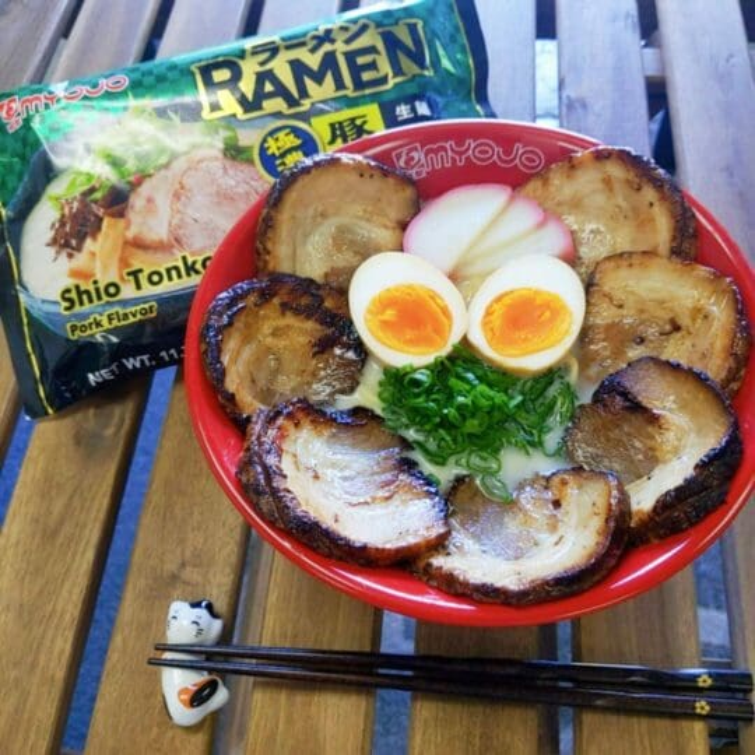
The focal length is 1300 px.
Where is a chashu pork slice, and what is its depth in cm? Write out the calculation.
Position in the image: (530, 538)
Edge pixels: (415, 569), (628, 511)
Apparent size = √((628 - 415)² + (569 - 511)²) = 221 px
Physical size ≈ 7.4 cm
Depth = focal length · physical size / apparent size = 1300 · 7.4 / 221 = 43.5 cm
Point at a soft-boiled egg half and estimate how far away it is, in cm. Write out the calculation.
Position in the image: (406, 309)
Edge pixels: (357, 269), (450, 347)
Apparent size = √((450 - 357)² + (347 - 269)²) = 121 px
Physical size ≈ 4.7 cm
Depth = focal length · physical size / apparent size = 1300 · 4.7 / 121 = 50.5 cm
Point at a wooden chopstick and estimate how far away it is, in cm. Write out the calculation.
Position in the image: (495, 669)
Edge pixels: (155, 648), (751, 681)
Apparent size = √((751 - 155)² + (681 - 648)²) = 597 px
Physical size ≈ 20.8 cm
Depth = focal length · physical size / apparent size = 1300 · 20.8 / 597 = 45.3 cm
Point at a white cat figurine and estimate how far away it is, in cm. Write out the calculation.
Position in the image: (186, 681)
Edge pixels: (190, 724), (192, 603)
Apparent size = √((192 - 190)² + (724 - 603)²) = 121 px
Physical size ≈ 4.4 cm
Depth = focal length · physical size / apparent size = 1300 · 4.4 / 121 = 47.3 cm
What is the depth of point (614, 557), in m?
0.422
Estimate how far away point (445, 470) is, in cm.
47.3
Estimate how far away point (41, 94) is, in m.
0.543
